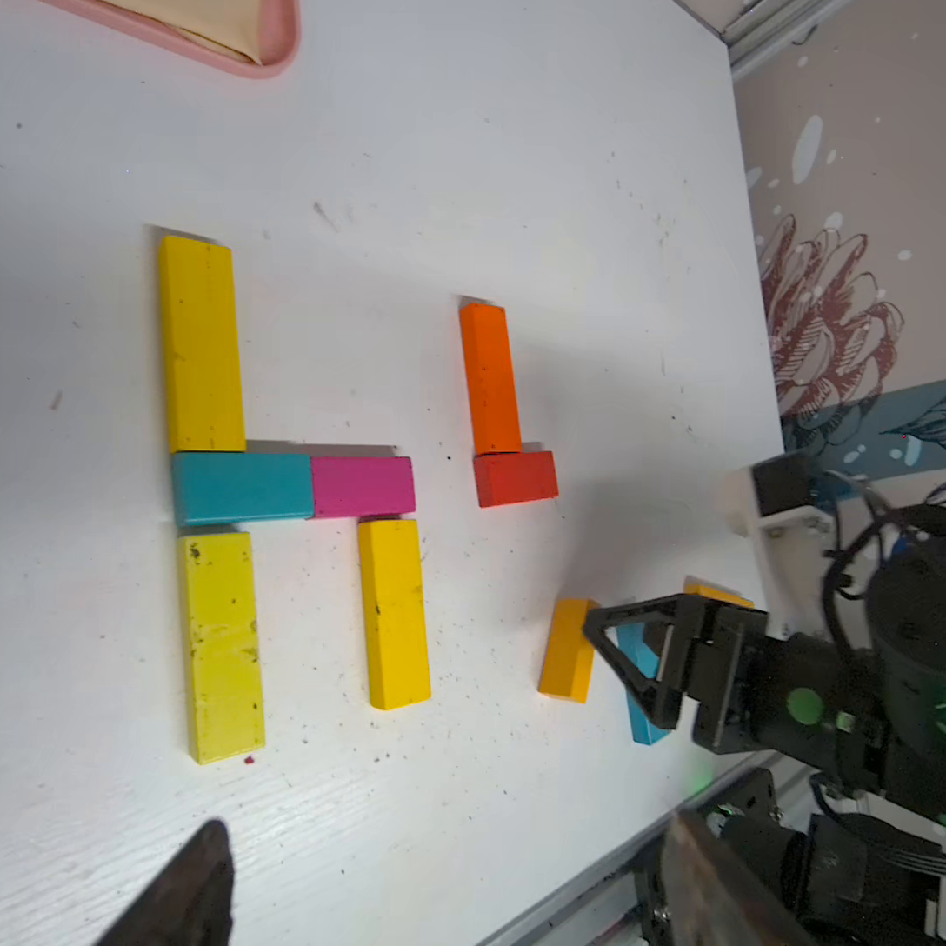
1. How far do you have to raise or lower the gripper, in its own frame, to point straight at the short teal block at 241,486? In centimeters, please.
2.0 centimeters down
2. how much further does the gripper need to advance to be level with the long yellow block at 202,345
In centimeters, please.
19.6 centimeters
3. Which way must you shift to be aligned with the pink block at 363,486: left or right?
left
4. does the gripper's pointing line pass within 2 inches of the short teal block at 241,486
nope
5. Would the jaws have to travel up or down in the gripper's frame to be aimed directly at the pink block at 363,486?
down
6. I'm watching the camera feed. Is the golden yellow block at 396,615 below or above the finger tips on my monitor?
above
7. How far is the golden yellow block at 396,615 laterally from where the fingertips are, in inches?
1.0 inches to the left
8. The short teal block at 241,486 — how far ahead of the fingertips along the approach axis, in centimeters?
17.3 centimeters
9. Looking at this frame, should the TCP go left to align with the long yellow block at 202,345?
yep
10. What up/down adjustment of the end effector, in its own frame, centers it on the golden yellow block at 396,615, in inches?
3.6 inches down
